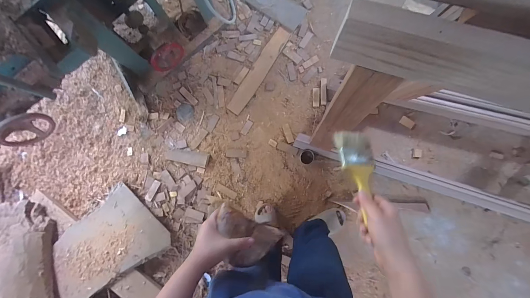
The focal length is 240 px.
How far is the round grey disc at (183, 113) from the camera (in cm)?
138.9
